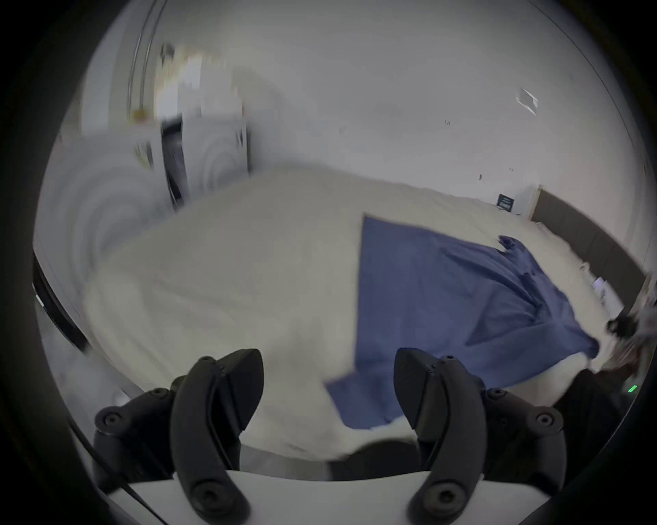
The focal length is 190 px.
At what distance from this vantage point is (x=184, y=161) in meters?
0.571

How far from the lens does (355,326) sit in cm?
23.7

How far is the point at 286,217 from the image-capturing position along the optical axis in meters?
0.465

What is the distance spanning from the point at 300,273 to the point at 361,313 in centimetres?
11.6

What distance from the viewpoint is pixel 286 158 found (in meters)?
1.158

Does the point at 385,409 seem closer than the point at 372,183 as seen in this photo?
Yes

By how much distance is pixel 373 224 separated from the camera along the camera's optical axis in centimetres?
46.6

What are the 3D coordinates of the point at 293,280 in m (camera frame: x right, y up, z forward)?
(-0.054, -0.027, 0.294)

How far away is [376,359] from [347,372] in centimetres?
3.7

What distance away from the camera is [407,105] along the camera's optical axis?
0.852 meters

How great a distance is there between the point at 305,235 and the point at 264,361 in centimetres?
27.3

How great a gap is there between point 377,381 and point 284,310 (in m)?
0.146

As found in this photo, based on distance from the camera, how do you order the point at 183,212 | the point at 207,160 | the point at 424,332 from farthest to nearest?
the point at 207,160
the point at 183,212
the point at 424,332

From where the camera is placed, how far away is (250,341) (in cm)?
20.6

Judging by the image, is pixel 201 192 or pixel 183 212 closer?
pixel 183 212

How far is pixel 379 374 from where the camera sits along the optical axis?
0.187 meters

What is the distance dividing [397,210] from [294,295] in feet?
1.487

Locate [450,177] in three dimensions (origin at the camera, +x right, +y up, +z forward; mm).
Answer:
(812, 574, 1054)

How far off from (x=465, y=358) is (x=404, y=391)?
18.3cm

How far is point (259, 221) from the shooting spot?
436 mm

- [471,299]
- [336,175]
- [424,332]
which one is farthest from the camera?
[336,175]

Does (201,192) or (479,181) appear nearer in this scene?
(201,192)

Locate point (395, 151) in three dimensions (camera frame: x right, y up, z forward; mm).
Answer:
(411, 699, 1037)
